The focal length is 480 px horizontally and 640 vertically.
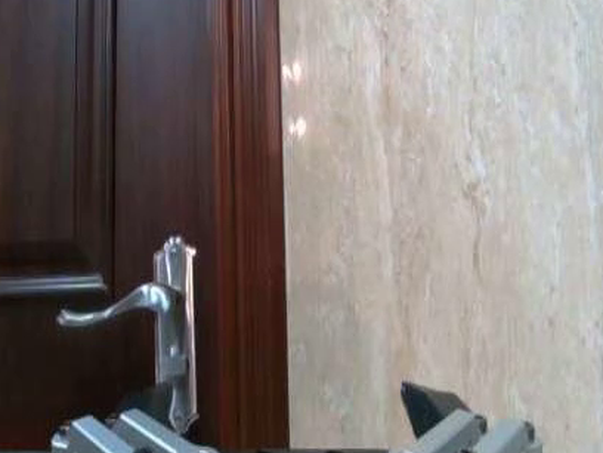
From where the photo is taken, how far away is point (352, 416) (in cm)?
38.9

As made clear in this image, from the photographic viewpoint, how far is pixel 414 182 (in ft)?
1.316

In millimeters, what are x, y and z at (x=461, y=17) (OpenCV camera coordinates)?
(131, -129, 410)

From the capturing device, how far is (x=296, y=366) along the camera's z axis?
0.394 metres

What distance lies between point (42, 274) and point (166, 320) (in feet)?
0.502

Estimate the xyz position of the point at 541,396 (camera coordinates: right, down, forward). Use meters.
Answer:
(0.184, 0.098, 0.383)

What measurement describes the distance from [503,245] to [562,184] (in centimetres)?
5.8

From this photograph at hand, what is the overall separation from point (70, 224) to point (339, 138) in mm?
305

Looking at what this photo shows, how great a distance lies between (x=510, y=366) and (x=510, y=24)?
206mm

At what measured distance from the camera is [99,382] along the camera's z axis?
494mm

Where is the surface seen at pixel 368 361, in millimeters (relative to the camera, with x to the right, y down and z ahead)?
(53, 82, 392)

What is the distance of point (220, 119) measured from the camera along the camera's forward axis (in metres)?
0.396

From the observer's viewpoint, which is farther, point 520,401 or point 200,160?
point 200,160

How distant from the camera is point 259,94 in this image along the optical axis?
39.0 centimetres

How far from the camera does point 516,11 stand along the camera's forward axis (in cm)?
40.8

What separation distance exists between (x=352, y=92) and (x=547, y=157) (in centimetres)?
15.9

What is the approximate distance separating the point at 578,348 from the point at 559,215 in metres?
0.078

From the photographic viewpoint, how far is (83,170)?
0.509 m

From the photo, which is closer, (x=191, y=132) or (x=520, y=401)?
(x=520, y=401)

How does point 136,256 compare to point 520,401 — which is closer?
point 520,401

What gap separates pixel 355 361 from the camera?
39.3 centimetres
